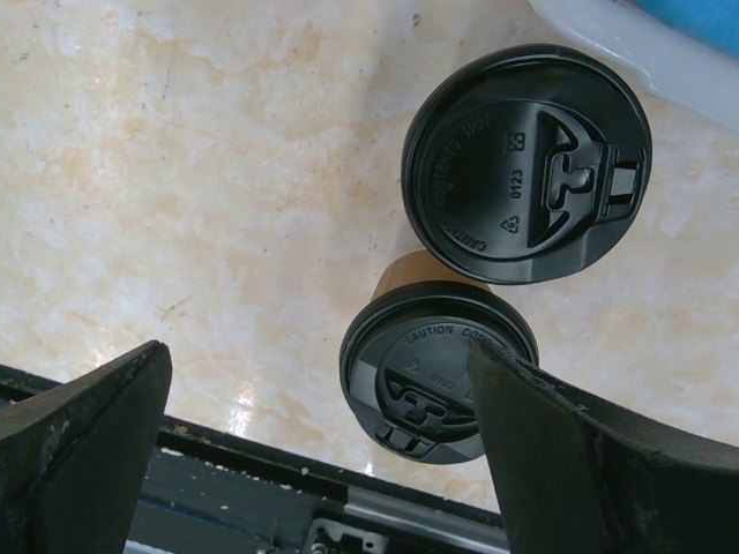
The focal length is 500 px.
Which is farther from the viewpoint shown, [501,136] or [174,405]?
[174,405]

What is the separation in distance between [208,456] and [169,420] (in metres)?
0.042

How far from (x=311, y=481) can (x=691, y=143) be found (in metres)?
0.334

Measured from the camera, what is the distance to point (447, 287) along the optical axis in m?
0.213

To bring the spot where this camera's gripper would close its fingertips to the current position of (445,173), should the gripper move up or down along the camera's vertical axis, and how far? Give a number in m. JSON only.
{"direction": "up", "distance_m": 0.060}

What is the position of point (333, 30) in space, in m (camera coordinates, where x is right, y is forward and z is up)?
(-0.019, 0.257, 0.127)

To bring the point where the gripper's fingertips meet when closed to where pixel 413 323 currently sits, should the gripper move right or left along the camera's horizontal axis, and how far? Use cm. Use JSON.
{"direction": "right", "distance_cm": 3.3}

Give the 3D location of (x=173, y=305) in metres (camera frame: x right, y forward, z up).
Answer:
(-0.133, 0.330, -0.019)

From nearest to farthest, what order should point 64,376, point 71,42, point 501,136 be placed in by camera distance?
point 501,136
point 71,42
point 64,376

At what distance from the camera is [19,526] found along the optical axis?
7.1cm

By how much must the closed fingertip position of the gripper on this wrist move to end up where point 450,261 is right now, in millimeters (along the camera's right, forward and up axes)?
(48, 56, 28)

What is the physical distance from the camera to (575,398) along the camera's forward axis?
103 mm

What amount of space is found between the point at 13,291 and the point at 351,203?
0.252 metres

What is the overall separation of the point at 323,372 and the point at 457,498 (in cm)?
14.7

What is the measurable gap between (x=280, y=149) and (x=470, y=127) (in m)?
0.137

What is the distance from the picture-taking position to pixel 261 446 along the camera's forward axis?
376 millimetres

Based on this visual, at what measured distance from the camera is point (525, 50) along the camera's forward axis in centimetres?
17.5

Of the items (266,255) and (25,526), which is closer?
(25,526)

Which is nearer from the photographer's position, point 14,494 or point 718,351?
point 14,494

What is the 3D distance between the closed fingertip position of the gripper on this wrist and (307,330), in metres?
0.186

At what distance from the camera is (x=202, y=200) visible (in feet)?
0.979

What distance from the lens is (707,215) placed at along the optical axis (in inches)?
11.23

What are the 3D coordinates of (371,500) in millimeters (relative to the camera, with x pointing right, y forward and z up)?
(1, 387, -174)

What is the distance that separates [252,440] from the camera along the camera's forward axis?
0.375m

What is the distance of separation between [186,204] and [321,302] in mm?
104

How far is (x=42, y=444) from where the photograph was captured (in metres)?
0.077

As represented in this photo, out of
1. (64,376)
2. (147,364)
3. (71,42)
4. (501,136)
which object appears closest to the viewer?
(147,364)
